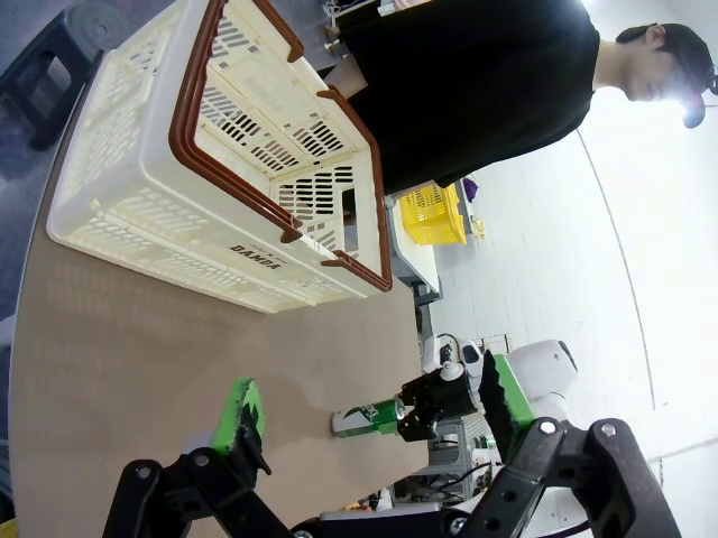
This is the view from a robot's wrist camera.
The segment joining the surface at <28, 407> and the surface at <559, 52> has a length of 100.8 cm.
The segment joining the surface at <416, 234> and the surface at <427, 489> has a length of 215.0 cm.
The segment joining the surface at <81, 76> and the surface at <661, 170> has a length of 536.4 cm.
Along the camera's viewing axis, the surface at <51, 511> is 23.9 cm out.
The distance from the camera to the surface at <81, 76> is 87.6 cm.
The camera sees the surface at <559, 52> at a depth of 68.5 cm.
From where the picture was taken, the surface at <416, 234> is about 181.5 cm away.
